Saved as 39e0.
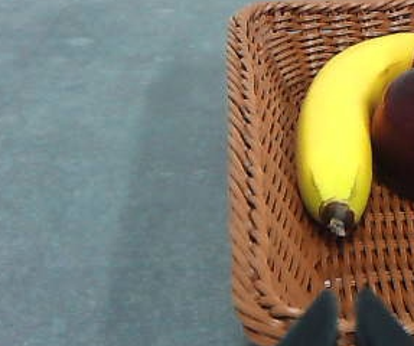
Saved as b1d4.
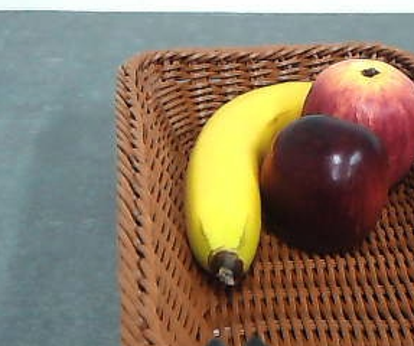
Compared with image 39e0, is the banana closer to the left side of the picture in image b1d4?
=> Yes.
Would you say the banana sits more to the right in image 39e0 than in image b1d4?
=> Yes.
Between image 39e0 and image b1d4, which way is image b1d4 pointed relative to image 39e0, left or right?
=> Right.
